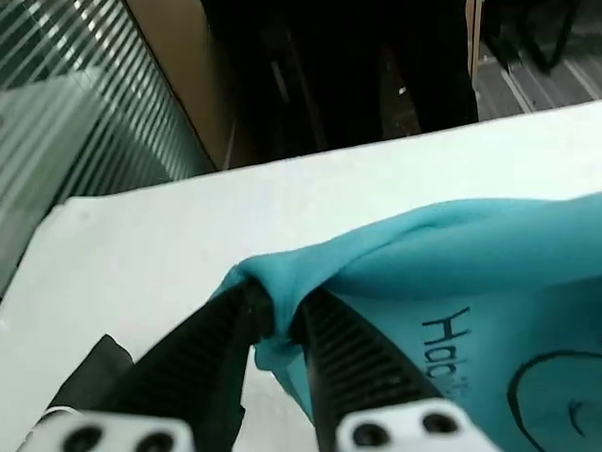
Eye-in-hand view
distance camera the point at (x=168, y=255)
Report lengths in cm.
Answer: About 50.8 cm.
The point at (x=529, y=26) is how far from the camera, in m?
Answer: Approximately 1.805 m.
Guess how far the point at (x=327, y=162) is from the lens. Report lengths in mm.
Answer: Estimated at 561 mm.
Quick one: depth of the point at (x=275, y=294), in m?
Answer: Looks like 0.122 m.
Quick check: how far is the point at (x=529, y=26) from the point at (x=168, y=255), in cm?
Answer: Close to 190.4 cm.
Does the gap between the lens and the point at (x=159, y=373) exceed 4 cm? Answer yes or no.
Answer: Yes
